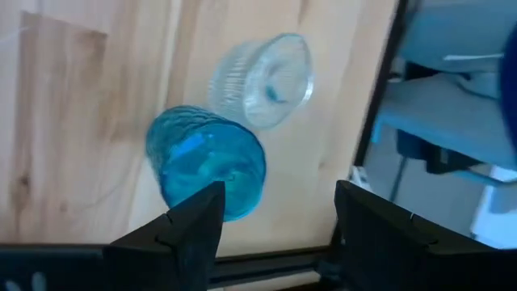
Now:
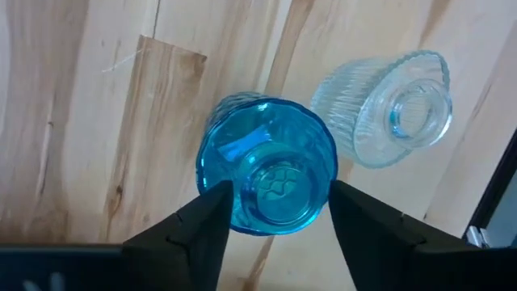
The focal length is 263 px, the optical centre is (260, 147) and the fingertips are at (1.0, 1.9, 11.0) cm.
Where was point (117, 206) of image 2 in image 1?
[25, 199]
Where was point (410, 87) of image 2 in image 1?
[280, 63]
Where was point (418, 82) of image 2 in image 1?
[285, 59]
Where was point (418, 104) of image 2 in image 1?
[288, 76]
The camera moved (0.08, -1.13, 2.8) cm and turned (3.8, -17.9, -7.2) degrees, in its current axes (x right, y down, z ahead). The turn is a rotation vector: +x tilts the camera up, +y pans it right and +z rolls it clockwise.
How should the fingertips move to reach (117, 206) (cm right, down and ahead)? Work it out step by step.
In image 1: (25, 199)
Lens distortion: small, but there's too little parallax to triangulate reliably
Depth: about 19.1 cm
Right of the camera = (x - centre x) * depth / focal length = (117 - 260) * 19.1 / 263 = -10.4 cm
Down from the camera = (y - centre y) * depth / focal length = (206 - 147) * 19.1 / 263 = 4.3 cm
From the fingertips = (right, down, depth) - fingertips = (-10.4, 4.3, 19.1) - (1.0, 1.9, 11.0) = (-11.4, 2.4, 8.1) cm
Would the fingertips close on that exact spot? no
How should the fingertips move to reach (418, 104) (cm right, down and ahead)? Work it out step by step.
In image 1: (288, 76)
Lens distortion: small, but there's too little parallax to triangulate reliably
Depth: about 12.4 cm
Right of the camera: about 7.6 cm
Down from the camera: about -2.1 cm
From the fingertips = (right, down, depth) - fingertips = (7.6, -2.1, 12.4) - (1.0, 1.9, 11.0) = (6.6, -4.0, 1.4) cm
Would the fingertips close on that exact spot? no
